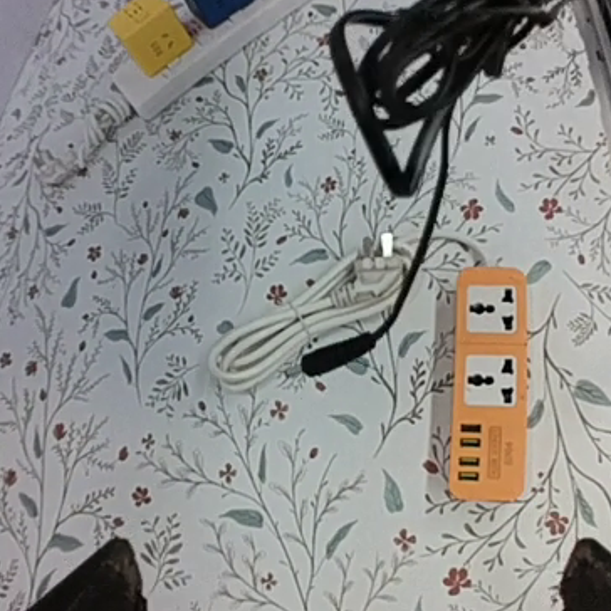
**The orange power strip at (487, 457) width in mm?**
49 millimetres.

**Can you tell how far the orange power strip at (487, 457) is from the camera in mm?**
345 millimetres.

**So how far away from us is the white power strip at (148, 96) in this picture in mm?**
540 millimetres.

